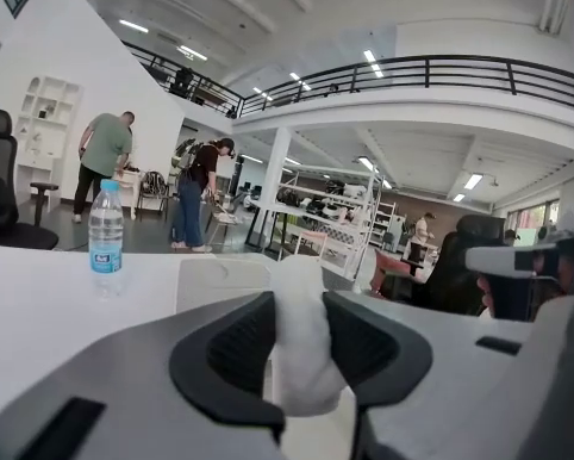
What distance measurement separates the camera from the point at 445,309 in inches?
32.60

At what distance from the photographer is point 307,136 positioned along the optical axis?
14.736 feet

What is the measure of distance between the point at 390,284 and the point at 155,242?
2.74 m

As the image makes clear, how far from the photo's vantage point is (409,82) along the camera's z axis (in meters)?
1.90

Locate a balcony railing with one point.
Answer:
[456,70]

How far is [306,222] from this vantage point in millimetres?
4251

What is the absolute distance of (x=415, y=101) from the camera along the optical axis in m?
1.71

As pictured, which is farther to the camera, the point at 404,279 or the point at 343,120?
the point at 343,120

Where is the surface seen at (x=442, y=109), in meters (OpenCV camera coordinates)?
(2.011, -1.515, 1.517)

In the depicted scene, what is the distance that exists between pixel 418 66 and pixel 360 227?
111.08 inches

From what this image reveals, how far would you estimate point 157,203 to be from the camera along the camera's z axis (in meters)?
3.01

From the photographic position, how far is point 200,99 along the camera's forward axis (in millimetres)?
4151

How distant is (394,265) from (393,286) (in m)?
0.93

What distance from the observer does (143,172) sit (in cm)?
256.2

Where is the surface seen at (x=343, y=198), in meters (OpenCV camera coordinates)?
(0.842, -0.463, 2.554)

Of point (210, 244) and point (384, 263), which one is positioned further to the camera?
point (210, 244)

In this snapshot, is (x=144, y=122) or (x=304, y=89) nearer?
(x=144, y=122)

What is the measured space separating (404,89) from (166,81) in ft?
17.32
